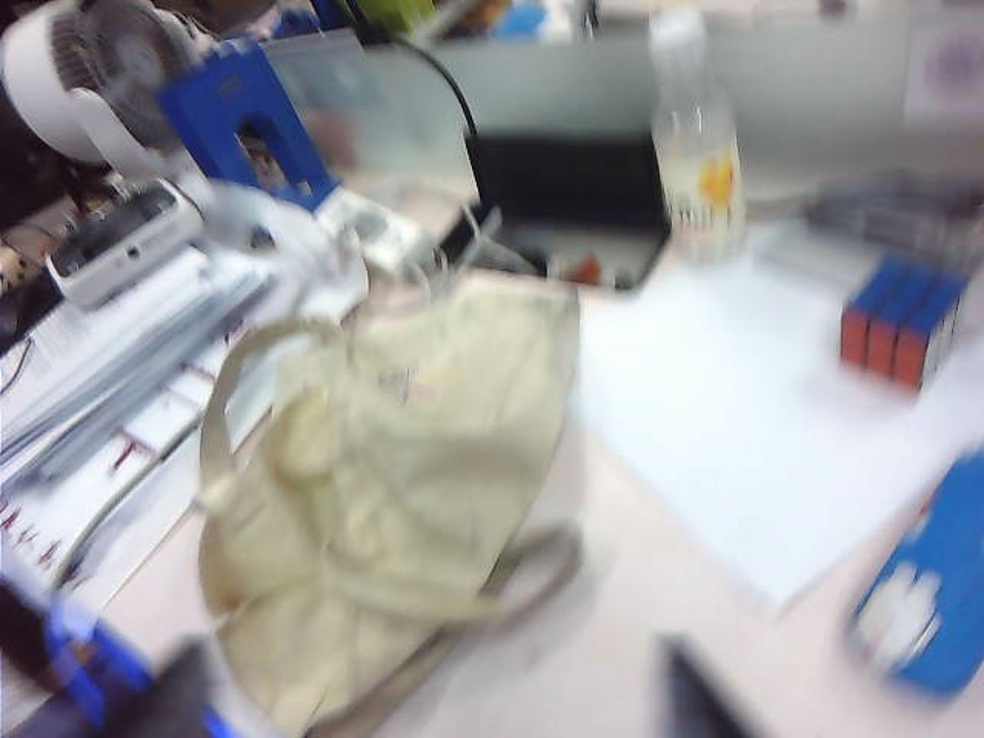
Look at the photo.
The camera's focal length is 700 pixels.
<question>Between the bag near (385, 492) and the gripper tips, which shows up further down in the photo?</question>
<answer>In the photo, the gripper tips appear further down.</answer>
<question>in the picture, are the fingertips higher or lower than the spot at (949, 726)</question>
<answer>The fingertips are higher in the picture.</answer>
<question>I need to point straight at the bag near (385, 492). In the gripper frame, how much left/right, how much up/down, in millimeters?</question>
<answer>Go 84 mm to the left and 269 mm down.</answer>
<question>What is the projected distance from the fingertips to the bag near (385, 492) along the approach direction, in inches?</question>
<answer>Roughly 12.9 in ahead of the tips.</answer>
